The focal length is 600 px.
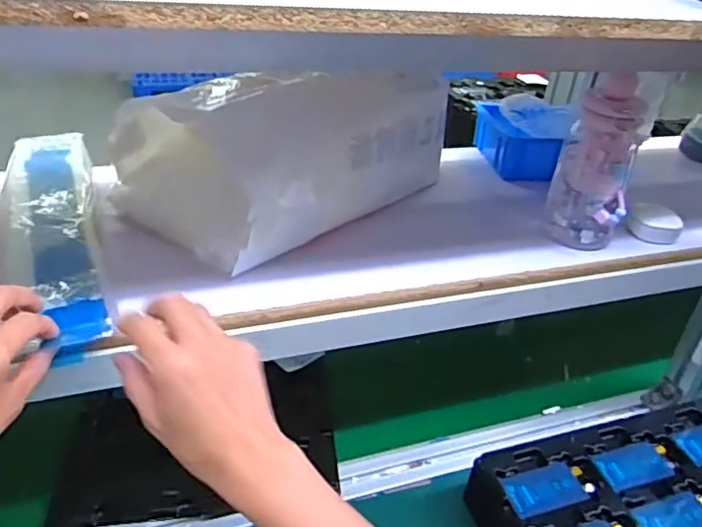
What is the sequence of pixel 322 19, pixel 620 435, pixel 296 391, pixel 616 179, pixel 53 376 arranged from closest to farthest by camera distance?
pixel 322 19, pixel 53 376, pixel 616 179, pixel 620 435, pixel 296 391

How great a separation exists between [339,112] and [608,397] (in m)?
0.506

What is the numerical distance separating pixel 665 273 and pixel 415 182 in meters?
0.312

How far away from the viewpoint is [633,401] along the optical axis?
0.763 metres

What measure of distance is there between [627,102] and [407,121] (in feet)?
0.738

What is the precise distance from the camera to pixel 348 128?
576mm

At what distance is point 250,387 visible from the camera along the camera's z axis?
408mm

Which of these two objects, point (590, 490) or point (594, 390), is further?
point (594, 390)

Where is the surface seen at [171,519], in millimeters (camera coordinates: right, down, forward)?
(-171, 242, 607)

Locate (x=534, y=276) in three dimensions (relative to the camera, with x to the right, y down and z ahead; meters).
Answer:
(0.185, 0.012, 0.594)

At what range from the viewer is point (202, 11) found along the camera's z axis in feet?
1.065

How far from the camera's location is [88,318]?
482 mm

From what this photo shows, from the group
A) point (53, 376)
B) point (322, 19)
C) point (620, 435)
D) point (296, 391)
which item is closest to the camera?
point (322, 19)

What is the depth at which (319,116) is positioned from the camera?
1.776 ft

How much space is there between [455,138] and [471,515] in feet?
2.071

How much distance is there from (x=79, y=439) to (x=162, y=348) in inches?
13.45

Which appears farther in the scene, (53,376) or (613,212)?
(613,212)

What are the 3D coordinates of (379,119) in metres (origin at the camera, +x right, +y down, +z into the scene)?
(0.030, -0.150, 0.605)

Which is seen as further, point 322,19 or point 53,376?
point 53,376

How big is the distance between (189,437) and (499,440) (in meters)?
0.443

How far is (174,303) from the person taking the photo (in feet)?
1.361

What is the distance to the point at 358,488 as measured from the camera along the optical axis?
25.67 inches

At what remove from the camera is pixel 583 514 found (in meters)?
0.575
